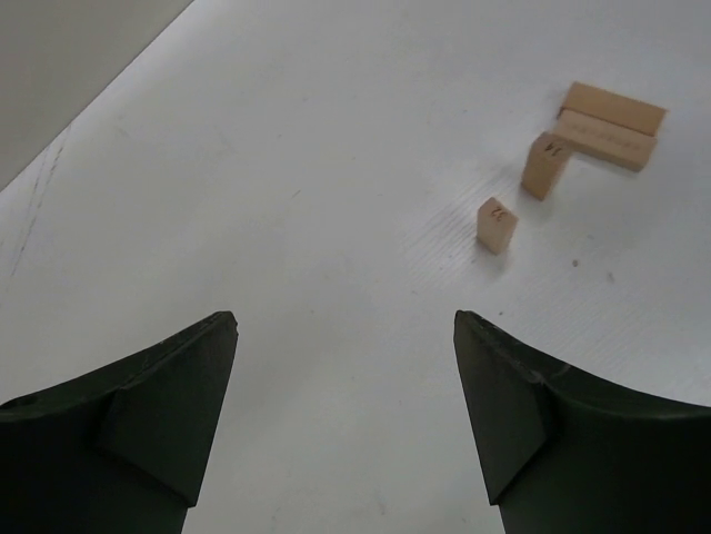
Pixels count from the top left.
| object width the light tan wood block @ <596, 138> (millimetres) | 29 |
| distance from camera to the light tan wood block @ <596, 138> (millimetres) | 345 |
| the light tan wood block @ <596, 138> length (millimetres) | 74 |
